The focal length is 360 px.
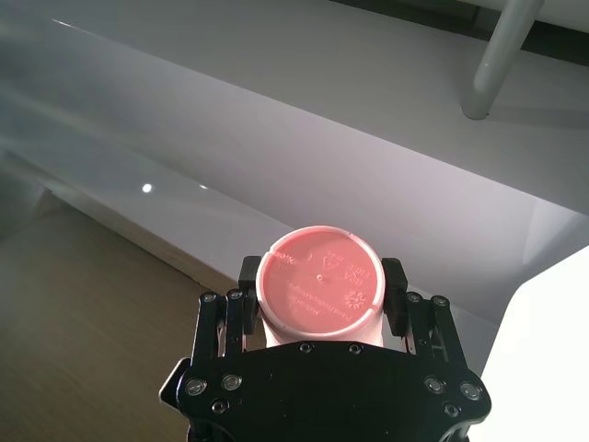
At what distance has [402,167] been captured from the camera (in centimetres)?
68.0

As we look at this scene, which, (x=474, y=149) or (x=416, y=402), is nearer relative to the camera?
(x=416, y=402)

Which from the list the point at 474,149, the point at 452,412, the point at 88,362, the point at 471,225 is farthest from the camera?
the point at 88,362

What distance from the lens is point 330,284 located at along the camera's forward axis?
147mm

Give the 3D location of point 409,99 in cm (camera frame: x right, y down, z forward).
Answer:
(21.9, -24.4, 70.4)

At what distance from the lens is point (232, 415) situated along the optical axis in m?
0.097

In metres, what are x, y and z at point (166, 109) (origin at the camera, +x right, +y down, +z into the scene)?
(-0.360, -0.319, 0.995)

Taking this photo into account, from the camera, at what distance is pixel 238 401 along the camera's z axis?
0.101m

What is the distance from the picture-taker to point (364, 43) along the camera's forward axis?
2.644 feet

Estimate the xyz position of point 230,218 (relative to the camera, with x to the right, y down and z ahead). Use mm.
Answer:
(-227, -22, 1247)

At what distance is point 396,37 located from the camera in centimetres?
81.2

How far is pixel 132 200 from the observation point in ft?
4.334

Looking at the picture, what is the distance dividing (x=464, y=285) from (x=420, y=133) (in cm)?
44.3

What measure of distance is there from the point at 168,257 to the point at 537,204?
1070 millimetres

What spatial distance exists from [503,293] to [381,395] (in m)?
0.867

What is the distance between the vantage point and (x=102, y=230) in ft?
4.196

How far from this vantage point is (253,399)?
0.101m

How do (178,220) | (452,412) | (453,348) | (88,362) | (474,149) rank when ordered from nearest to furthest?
(452,412), (453,348), (474,149), (88,362), (178,220)

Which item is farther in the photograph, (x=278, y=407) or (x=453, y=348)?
(x=453, y=348)

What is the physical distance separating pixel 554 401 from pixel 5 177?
182.3 centimetres

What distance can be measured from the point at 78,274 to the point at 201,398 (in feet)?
4.267

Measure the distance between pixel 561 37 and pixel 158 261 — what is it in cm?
121.6

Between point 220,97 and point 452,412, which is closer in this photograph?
point 452,412
